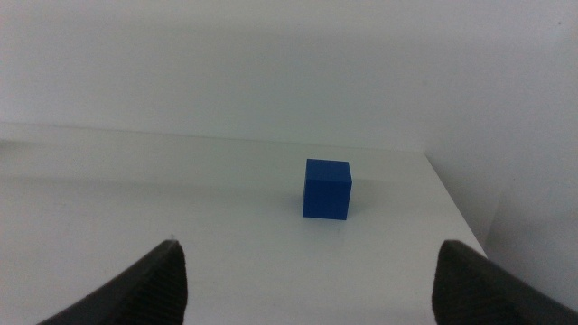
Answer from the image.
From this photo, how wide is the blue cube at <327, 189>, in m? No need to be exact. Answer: 0.05 m
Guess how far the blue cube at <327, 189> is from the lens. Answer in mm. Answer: 441 mm
